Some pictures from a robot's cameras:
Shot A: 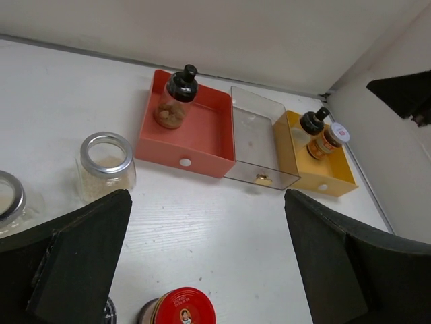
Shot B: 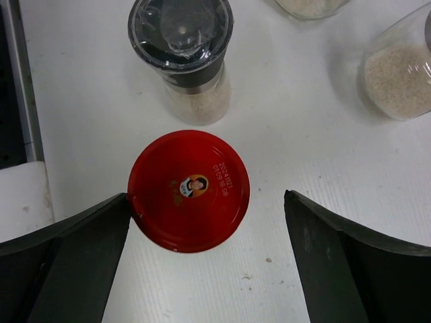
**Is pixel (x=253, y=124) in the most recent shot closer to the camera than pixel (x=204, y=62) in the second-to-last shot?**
Yes.

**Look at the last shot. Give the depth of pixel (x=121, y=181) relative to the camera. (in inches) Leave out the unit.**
10.7

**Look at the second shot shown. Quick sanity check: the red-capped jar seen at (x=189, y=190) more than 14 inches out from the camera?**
No.

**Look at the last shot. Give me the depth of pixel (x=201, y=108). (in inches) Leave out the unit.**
9.2

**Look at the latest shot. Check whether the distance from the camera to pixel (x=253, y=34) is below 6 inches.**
No.

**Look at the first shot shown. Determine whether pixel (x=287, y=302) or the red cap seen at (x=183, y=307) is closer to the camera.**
red cap seen at (x=183, y=307)

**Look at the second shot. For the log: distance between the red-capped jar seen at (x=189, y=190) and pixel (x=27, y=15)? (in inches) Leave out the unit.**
12.2

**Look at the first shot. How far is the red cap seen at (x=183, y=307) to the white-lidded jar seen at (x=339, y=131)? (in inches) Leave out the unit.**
22.3

